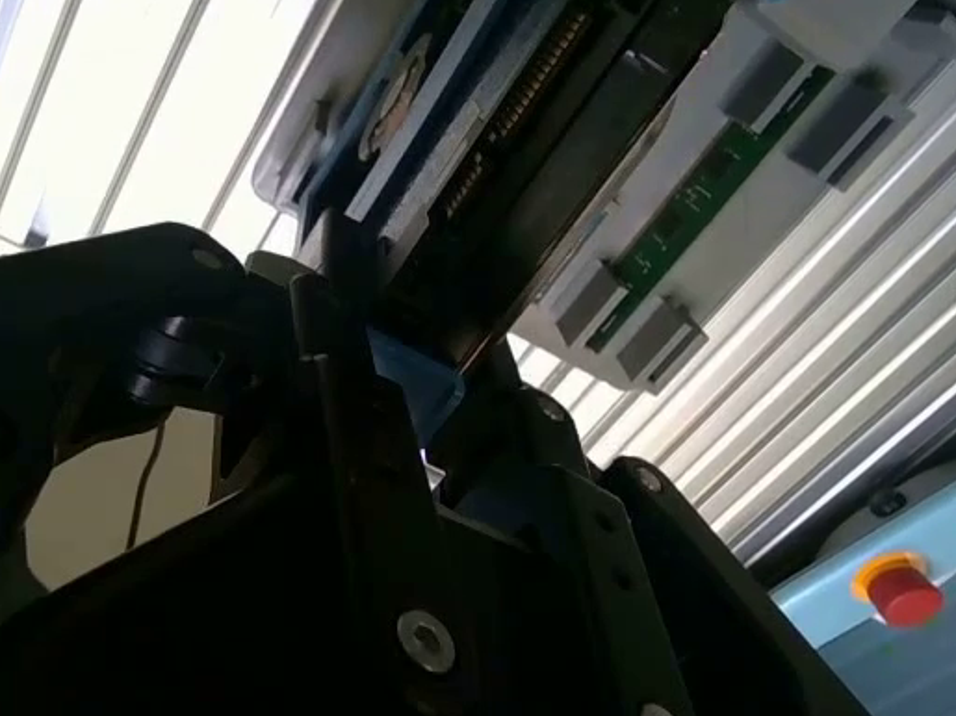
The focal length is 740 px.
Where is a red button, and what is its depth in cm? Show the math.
Location: (903, 594)
Endpoints: (881, 612), (927, 581)
Size in pixels = √((927 − 881)² + (612 − 581)²) = 55 px
Real size ≈ 2.7 cm
Distance = focal length × real size ÷ size in pixels = 740 × 2.7 ÷ 55 = 36.3 cm
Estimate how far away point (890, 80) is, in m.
0.286
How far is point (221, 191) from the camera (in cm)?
30.4
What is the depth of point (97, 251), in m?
0.100
